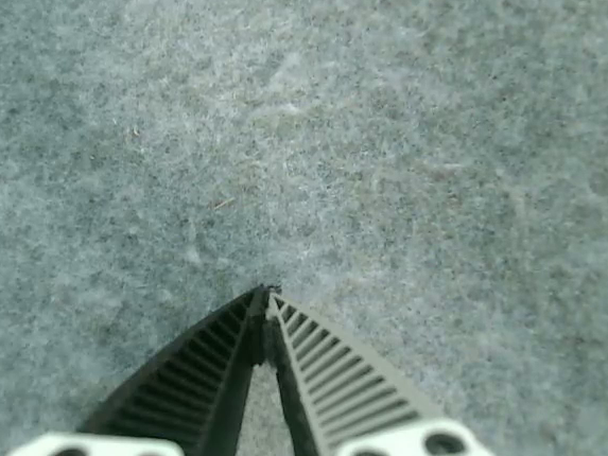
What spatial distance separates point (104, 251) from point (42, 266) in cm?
1.8

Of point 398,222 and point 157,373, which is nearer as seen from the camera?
point 157,373

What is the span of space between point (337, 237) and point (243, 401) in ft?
0.17

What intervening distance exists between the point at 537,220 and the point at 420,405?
0.08 metres

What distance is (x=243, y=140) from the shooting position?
14.0 centimetres

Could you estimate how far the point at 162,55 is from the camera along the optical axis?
142 mm

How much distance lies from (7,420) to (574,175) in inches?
6.83

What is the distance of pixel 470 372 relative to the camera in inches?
5.27

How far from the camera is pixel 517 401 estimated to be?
13.3 centimetres

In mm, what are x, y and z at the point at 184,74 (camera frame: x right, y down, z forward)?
(-36, -46, 142)

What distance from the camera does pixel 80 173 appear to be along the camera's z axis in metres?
0.14

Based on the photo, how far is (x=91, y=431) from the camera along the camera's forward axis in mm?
76

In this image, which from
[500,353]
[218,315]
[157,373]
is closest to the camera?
[157,373]

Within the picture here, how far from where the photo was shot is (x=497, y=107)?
5.59 inches

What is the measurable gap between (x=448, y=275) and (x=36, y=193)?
0.395 feet

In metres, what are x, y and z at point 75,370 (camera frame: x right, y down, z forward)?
(-0.063, 0.040, 0.132)

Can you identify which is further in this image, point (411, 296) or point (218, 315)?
point (411, 296)

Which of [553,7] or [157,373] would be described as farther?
[553,7]

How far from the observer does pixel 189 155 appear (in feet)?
0.46

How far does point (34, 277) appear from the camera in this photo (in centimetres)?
13.5

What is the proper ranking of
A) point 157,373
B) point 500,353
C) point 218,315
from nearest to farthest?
point 157,373
point 218,315
point 500,353

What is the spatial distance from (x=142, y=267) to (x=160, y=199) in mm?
20

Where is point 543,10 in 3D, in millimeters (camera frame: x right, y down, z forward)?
(72, -65, 145)
